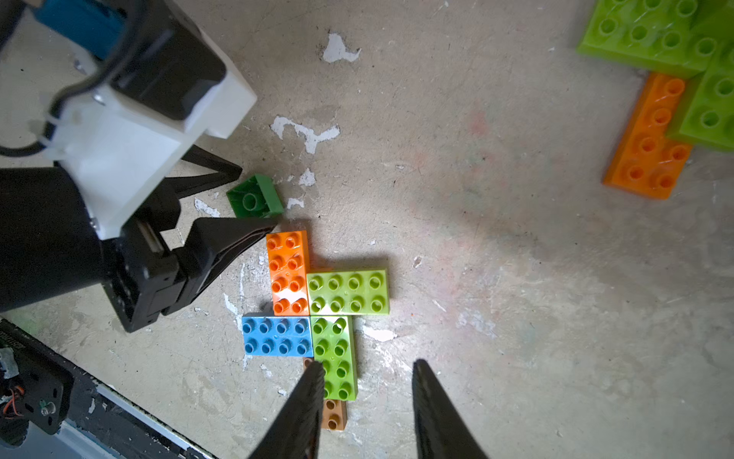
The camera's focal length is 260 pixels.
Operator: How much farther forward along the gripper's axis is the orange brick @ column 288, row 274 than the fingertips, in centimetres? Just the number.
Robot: 11
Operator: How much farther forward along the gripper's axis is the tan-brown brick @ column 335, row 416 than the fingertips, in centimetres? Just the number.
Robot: 6
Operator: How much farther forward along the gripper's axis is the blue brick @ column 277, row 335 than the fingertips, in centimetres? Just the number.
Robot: 9
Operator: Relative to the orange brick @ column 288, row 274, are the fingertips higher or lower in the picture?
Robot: lower
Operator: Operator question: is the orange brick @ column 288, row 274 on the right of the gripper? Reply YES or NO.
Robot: NO
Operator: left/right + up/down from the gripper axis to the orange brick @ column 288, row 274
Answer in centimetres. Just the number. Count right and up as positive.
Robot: -6, -4
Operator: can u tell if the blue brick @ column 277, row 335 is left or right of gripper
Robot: left
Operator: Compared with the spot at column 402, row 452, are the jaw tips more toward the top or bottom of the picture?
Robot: top
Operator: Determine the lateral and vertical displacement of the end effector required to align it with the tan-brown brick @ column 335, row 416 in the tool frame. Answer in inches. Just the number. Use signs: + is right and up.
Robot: -1, -5
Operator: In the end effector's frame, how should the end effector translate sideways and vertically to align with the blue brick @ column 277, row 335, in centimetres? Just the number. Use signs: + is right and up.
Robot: -7, -8
